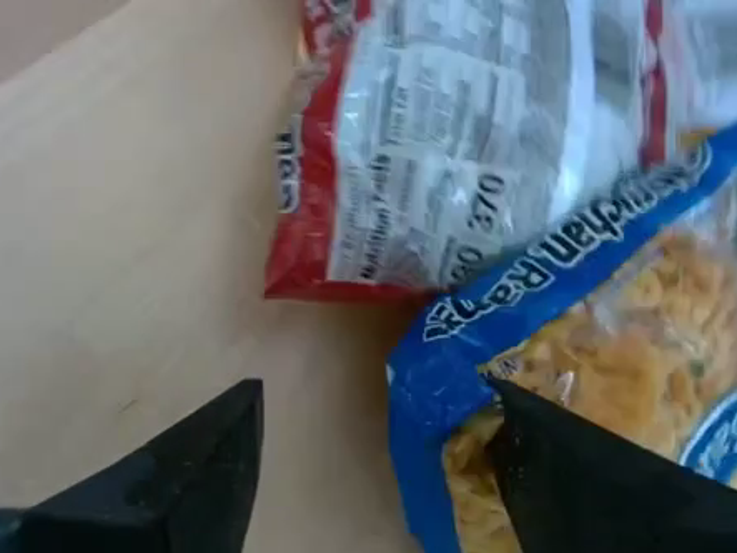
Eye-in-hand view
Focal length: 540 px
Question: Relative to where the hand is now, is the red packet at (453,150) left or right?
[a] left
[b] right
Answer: [b] right

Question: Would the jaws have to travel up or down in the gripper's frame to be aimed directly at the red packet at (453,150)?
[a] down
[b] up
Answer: [b] up

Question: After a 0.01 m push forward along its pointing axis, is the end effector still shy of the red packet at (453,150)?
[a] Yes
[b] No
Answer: [a] Yes

